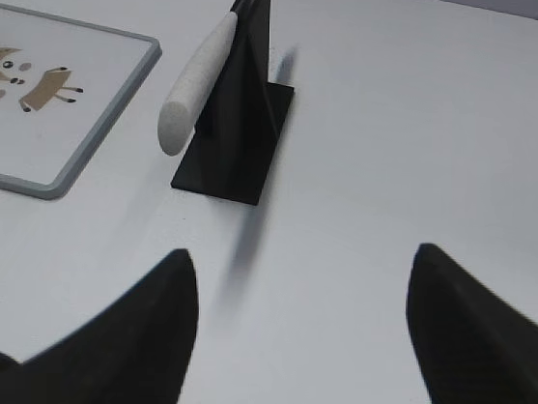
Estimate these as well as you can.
Question: Compute the depth of the handle at x=198, y=81 in camera coordinates. No need to be exact.
Answer: about 0.29 metres

Question: Grasp planning: width of the handle at x=198, y=81? No need to be exact.
Answer: about 0.02 metres

